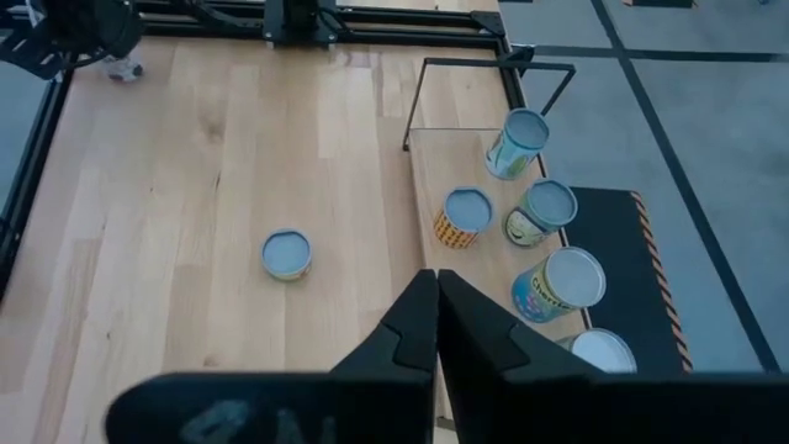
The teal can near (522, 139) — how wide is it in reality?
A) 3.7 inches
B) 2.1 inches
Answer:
B
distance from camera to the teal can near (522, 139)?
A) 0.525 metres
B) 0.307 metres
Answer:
A
